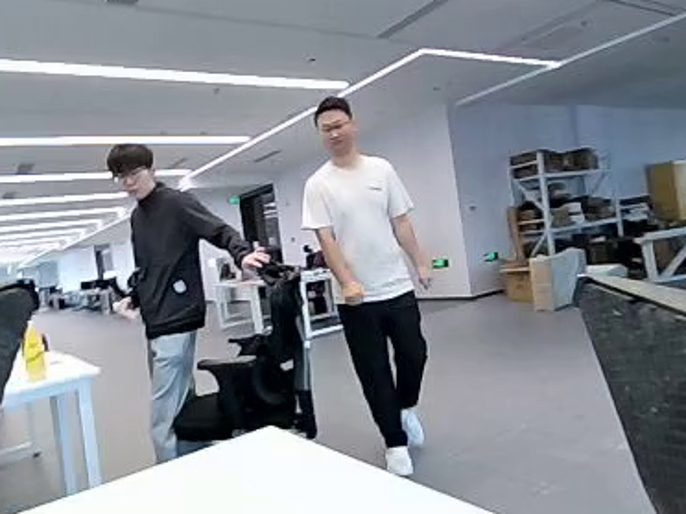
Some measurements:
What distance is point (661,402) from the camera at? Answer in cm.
Roughly 7.7 centimeters from the viewpoint.
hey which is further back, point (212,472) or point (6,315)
Probably point (212,472).
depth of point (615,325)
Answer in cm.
8.8 centimeters from the camera.
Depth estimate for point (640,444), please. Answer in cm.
Roughly 8.5 centimeters.
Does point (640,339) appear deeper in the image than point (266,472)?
nope
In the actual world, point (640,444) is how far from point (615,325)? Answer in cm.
1.7 centimeters or so.
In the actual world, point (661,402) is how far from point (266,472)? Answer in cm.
It comes to 78.3 centimeters.
